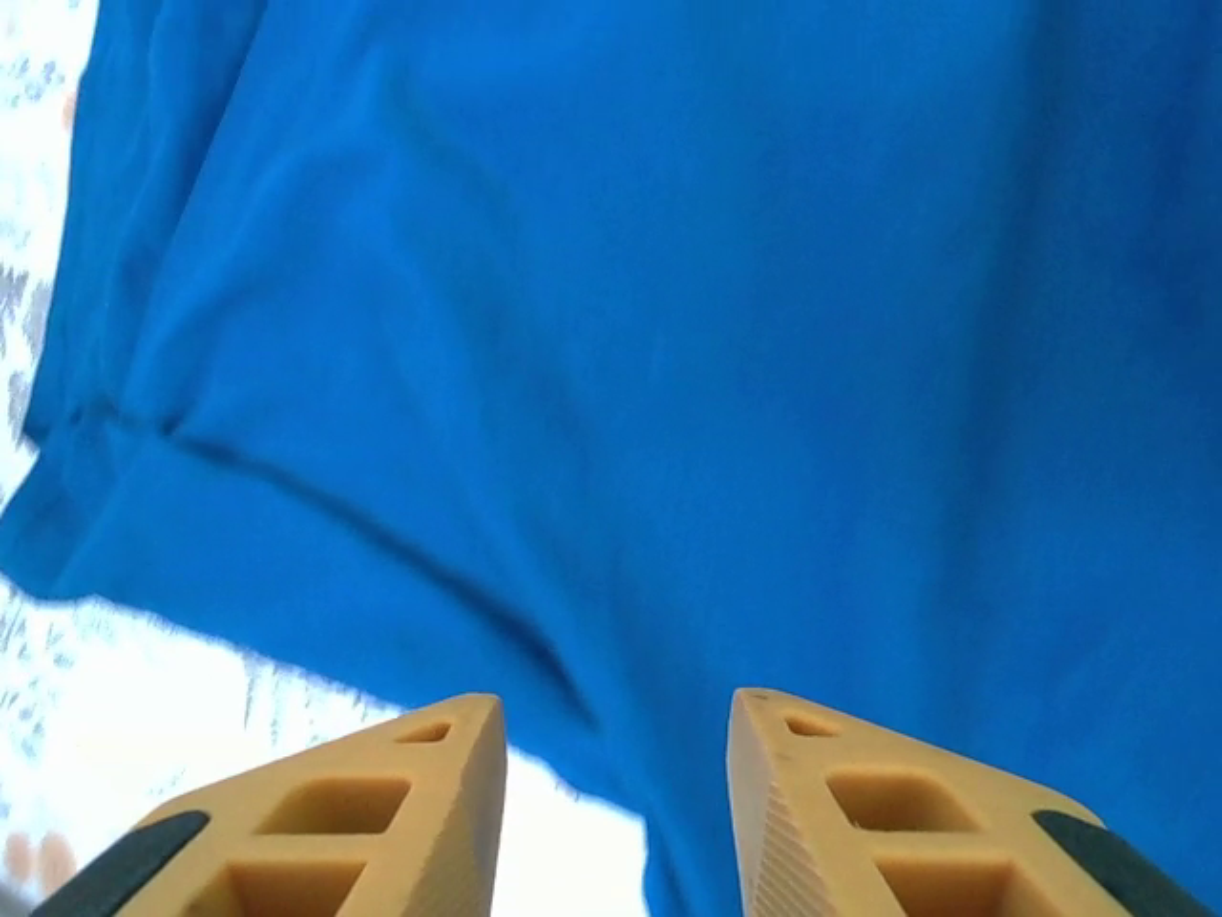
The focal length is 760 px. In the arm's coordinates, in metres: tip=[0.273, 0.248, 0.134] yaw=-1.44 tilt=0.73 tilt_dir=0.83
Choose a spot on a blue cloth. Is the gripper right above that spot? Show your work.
Blue cloth: at (608, 363)
Where the gripper would land: (842, 619)
Error right in the picture ≈ -0.066 m
Error up in the picture ≈ 0.072 m
Picture right, in the arm's axes = (cos(yaw), sin(yaw)) = (cos(-1.44), sin(-1.44)) = (0.130, -0.991)
Picture up, in the arm's axes = (-sin(yaw), cos(yaw)) = (0.991, 0.130)
Move = error right × picture right + error up × picture up = -0.066 × (0.130, -0.991) + 0.072 × (0.991, 0.130) = (0.063, 0.075) m
Target = tip + move = (0.273, 0.248) + (0.063, 0.075) = (0.336, 0.323) m
Distance to move = √(0.063² + 0.075²) = 0.098 m
Lined up (within 0.02 m)? 0.098 ≥ 0.02, so no
